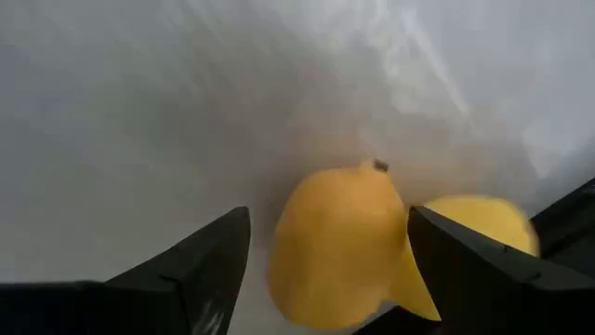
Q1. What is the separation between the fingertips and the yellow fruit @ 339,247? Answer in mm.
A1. 10 mm

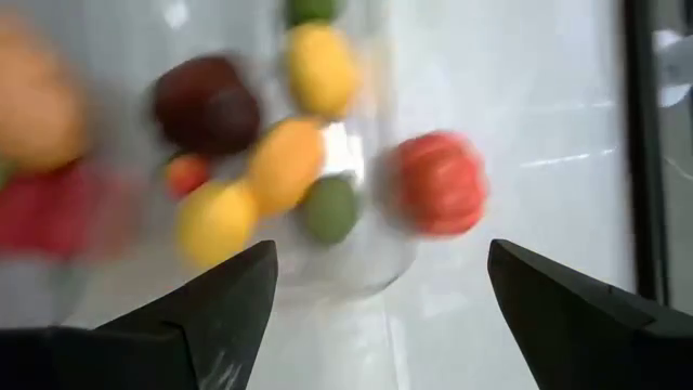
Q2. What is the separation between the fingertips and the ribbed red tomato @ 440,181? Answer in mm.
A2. 161 mm

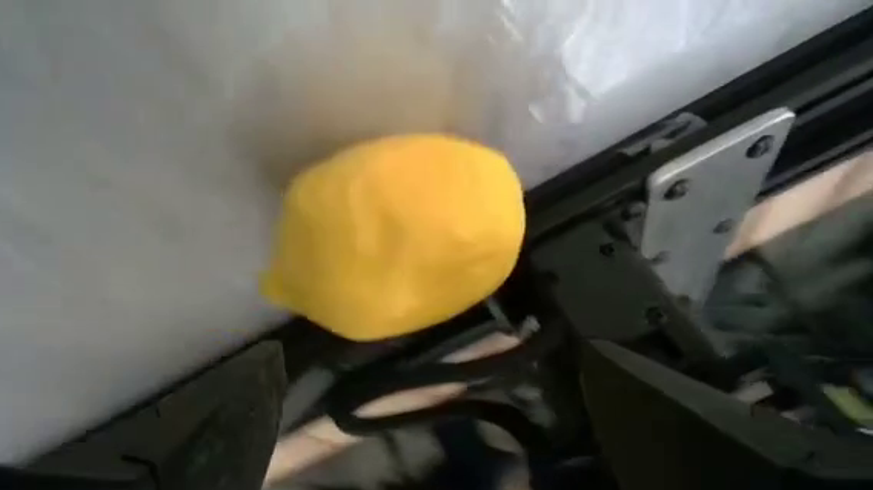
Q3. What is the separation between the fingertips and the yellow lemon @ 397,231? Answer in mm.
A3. 32 mm

